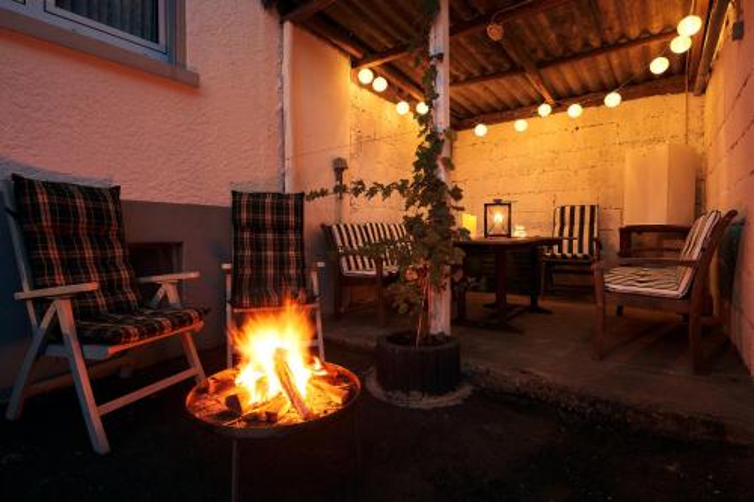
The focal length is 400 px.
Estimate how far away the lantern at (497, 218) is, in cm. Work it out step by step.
Endpoints: (497, 199), (497, 237)
Physical span ~ 38.4 cm
Span in the image = 237 - 199 = 38 px
Depth = focal length * physical span / span in the image = 400 * 38.4 / 38 = 404.2 cm
